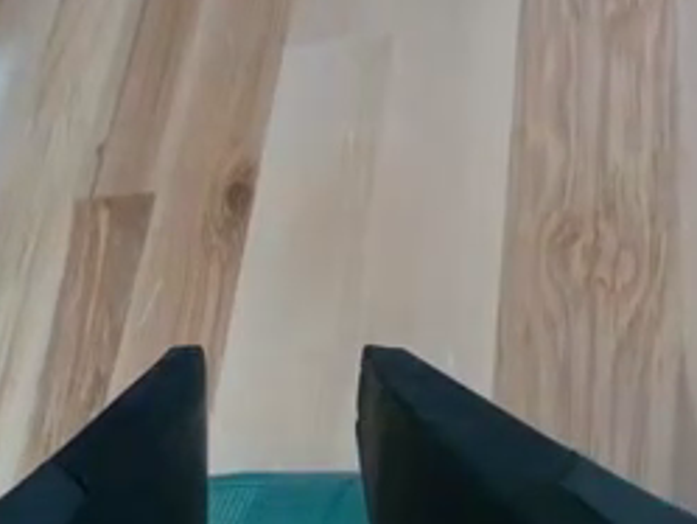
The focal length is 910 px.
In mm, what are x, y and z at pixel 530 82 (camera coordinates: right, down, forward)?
(55, -56, 292)

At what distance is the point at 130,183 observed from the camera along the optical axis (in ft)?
1.132

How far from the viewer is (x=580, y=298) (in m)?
0.258

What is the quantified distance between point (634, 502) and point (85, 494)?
41mm

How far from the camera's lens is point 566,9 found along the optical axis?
29.9cm

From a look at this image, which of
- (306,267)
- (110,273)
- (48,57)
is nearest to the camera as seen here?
(306,267)

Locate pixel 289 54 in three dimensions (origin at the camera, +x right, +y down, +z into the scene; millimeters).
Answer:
(-23, -78, 340)

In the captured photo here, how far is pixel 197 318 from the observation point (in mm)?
306

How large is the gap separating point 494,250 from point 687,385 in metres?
0.063

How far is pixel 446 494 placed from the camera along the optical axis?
0.081 metres

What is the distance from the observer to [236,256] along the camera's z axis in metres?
0.310

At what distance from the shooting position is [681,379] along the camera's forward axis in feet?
0.785

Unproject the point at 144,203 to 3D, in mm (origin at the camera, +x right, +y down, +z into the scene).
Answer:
(-78, -22, 338)

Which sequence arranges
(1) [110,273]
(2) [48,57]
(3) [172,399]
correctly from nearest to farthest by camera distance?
(3) [172,399] < (1) [110,273] < (2) [48,57]

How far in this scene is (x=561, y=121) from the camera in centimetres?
28.3

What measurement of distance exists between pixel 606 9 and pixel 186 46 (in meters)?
0.163

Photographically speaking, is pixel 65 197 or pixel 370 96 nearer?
pixel 370 96

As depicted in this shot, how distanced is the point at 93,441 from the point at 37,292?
28.5 centimetres

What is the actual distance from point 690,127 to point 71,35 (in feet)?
0.881

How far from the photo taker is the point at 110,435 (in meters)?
0.076

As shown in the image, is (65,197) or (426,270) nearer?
(426,270)

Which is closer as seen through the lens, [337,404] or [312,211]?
[337,404]

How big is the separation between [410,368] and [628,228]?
6.95 inches
